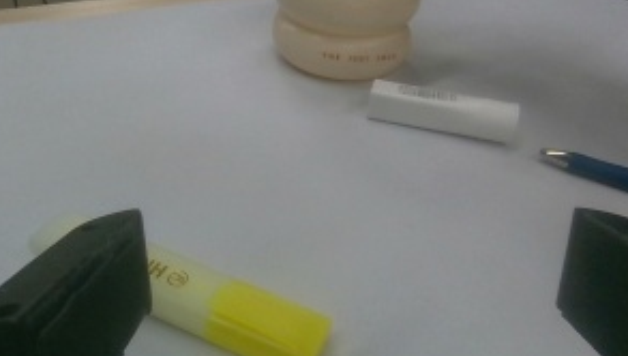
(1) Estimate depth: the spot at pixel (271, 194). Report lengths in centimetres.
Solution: 23.3 cm
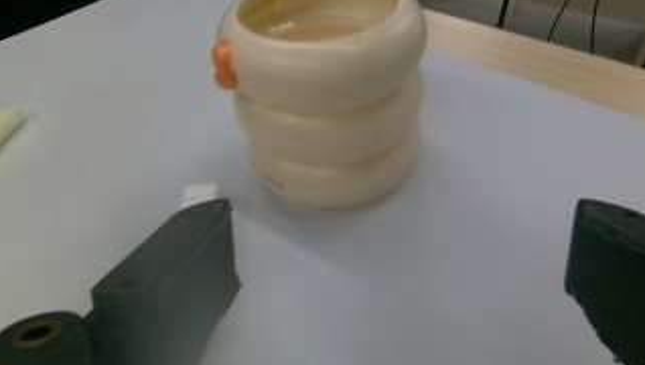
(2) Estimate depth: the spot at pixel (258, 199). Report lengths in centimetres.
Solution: 26.2 cm
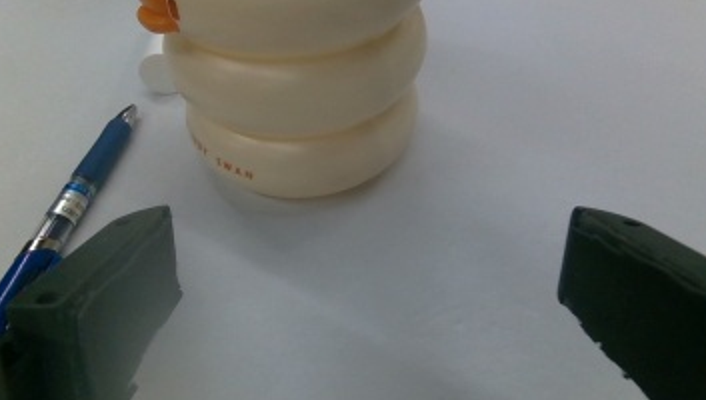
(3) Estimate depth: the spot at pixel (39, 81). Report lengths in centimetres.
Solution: 24.3 cm
